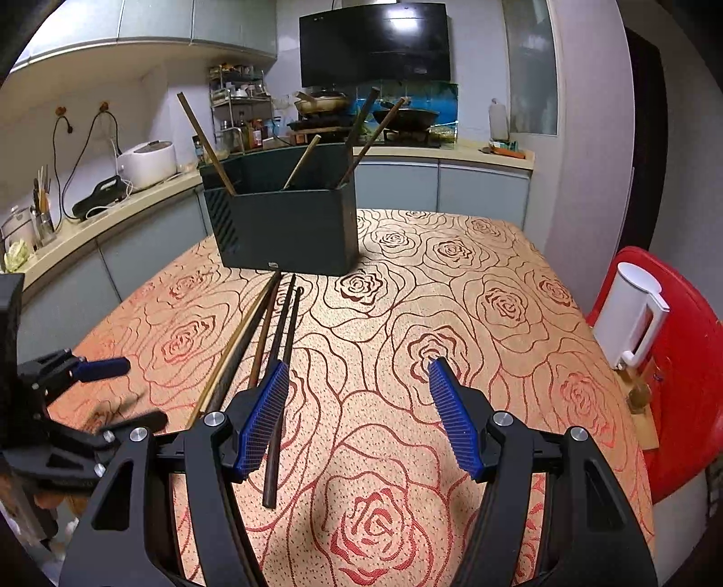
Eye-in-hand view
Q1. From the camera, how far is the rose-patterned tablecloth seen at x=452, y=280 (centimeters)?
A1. Roughly 33.6 cm.

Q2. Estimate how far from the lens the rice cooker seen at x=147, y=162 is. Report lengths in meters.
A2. It's roughly 0.801 m from the lens.

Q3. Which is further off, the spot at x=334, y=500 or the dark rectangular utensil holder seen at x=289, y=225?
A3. That would be the dark rectangular utensil holder seen at x=289, y=225.

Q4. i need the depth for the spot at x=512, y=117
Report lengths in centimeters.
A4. Depth: 110.5 cm.

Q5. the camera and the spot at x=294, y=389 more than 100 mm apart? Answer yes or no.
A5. Yes.

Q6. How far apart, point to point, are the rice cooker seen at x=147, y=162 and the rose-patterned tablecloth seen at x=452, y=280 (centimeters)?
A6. Close to 122.2 cm.

